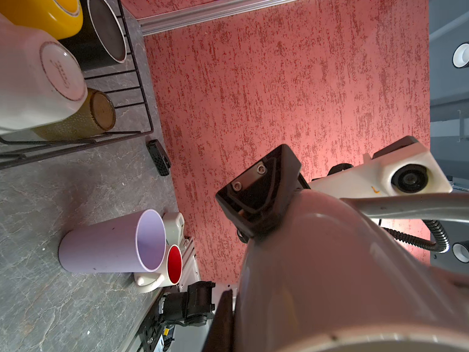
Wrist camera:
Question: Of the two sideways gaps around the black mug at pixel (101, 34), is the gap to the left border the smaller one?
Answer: yes

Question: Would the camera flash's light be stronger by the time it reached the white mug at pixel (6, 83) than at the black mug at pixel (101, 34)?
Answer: yes

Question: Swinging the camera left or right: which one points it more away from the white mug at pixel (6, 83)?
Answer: right

